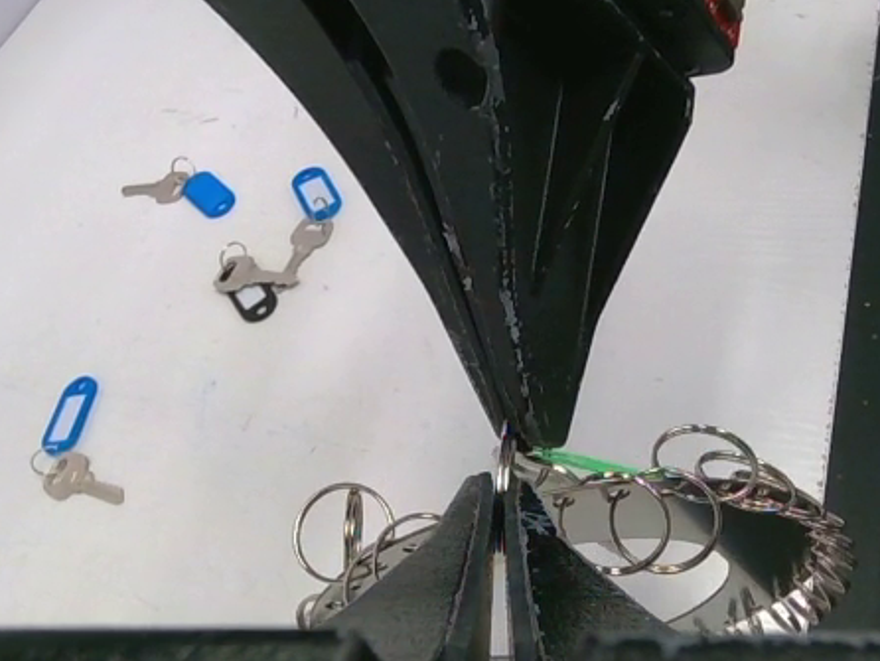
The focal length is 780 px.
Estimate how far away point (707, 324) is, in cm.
34.7
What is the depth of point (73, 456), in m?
0.401
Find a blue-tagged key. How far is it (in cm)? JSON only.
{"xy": [75, 403], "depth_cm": 42.0}
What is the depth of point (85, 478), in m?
0.393
